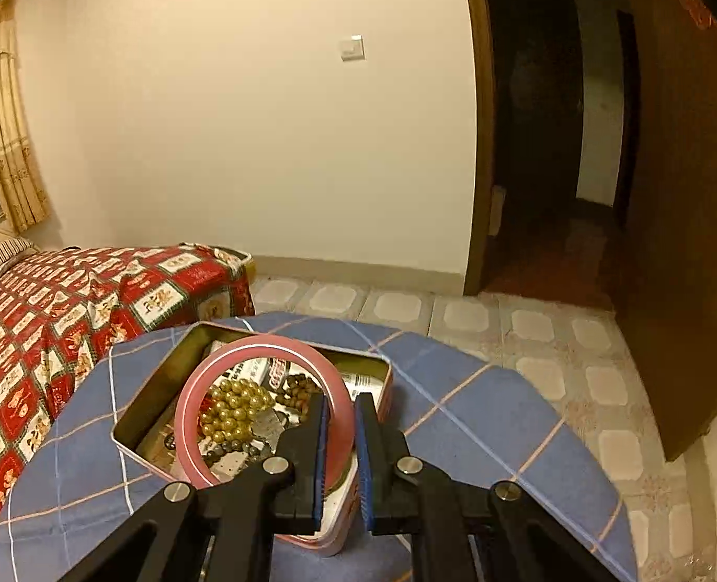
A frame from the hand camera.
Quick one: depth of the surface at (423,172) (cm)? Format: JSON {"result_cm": 115.2}
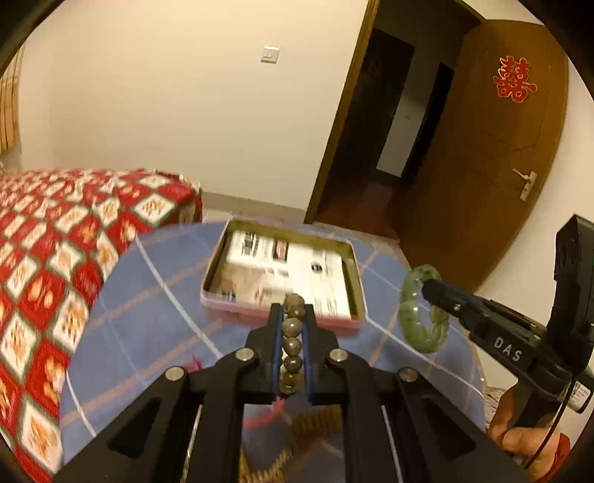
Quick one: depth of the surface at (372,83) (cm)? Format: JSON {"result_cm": 209.5}
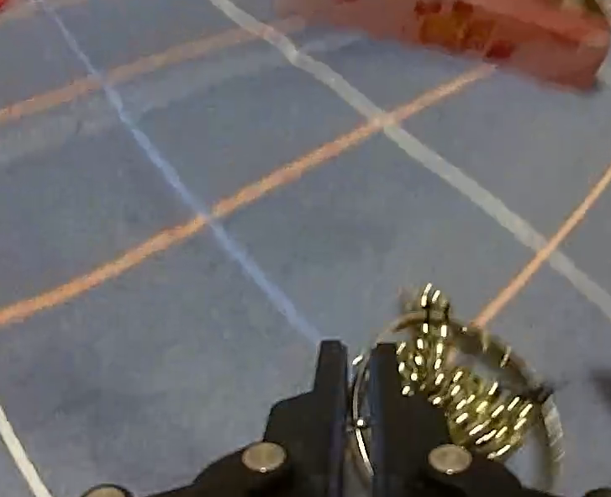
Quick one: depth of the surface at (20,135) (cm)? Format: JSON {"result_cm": 17.9}
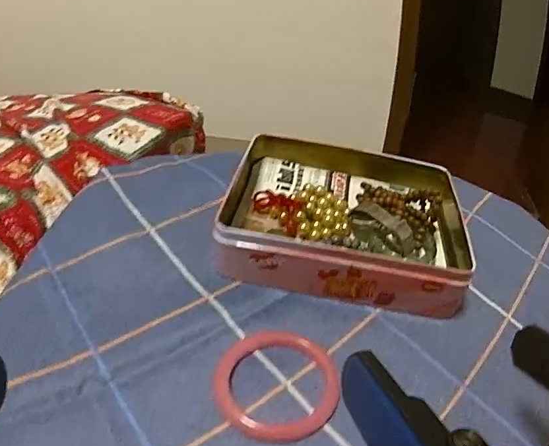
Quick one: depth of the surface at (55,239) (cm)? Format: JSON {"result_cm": 30.8}
